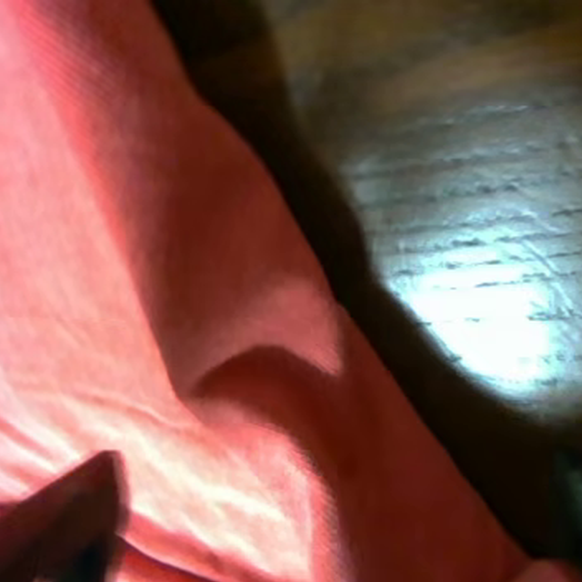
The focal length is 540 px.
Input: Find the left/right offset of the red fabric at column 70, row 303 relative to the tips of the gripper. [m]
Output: 0.062 meters to the left.
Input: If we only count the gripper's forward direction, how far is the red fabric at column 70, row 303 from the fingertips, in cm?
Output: 4.2 centimeters.
